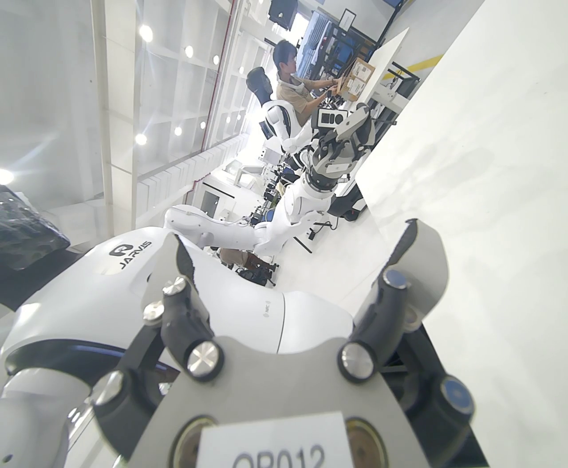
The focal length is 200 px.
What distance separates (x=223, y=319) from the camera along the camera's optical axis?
1.255 ft

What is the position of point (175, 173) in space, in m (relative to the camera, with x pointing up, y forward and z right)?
(0.942, 4.006, -2.495)

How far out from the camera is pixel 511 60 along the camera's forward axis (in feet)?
0.99

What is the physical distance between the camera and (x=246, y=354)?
6.5 cm

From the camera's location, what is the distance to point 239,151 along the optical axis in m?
5.36

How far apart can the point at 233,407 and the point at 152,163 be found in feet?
15.34

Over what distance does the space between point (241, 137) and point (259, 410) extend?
5.92 meters

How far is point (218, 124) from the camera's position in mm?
4935

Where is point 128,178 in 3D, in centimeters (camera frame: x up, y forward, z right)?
(61.9, 301.0, -258.4)

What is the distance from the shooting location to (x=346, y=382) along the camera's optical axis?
0.196ft

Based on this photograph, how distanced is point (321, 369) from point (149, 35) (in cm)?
413.7

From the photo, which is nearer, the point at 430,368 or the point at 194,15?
the point at 430,368

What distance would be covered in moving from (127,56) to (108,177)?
1.68 meters

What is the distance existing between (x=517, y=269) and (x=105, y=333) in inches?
20.48

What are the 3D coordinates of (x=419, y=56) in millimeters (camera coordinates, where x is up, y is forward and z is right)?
(1956, 2375, 1453)

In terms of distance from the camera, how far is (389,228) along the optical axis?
1.400 ft

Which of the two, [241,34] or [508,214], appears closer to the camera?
[508,214]

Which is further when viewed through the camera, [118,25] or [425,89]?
[118,25]

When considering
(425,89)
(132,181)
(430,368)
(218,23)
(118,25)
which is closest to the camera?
(430,368)

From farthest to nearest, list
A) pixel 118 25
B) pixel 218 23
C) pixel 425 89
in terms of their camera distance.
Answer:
pixel 218 23 → pixel 118 25 → pixel 425 89

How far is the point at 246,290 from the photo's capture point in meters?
0.45

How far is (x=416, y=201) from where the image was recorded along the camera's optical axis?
0.38m

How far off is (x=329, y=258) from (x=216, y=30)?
4.70 m
